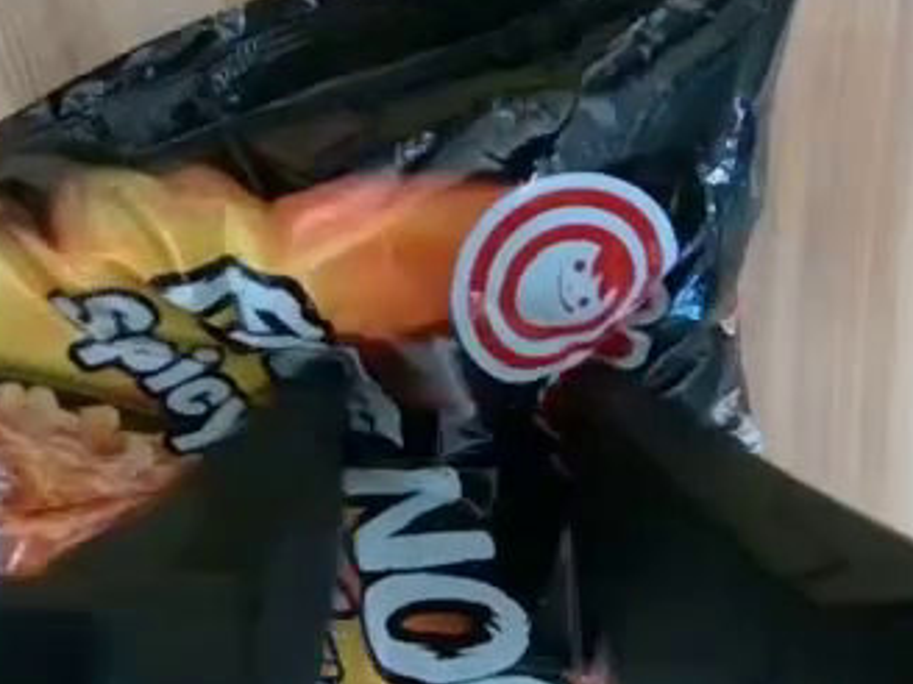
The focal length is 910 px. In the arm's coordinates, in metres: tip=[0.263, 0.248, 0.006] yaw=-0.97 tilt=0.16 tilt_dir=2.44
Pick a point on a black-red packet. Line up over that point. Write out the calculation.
Black-red packet: pixel (388, 271)
Where the gripper would land: (458, 400)
Error right in the image: about -0.006 m
Error up in the image: about 0.026 m
Image right, in the arm's axes = (cos(yaw), sin(yaw)) = (cos(-0.97), sin(-0.97)) = (0.565, -0.825)
Image up, in the arm's axes = (-sin(yaw), cos(yaw)) = (0.825, 0.565)
Move = error right * image right + error up * image up = -0.006 * (0.565, -0.825) + 0.026 * (0.825, 0.565) = (0.018, 0.020) m
Target = tip + move = (0.263, 0.248) + (0.018, 0.020) = (0.281, 0.268) m
Length of the move = sqrt(0.018^2 + 0.020^2) = 0.027 m
Already lined up (within 0.02 m)? 0.027 >= 0.02, so no
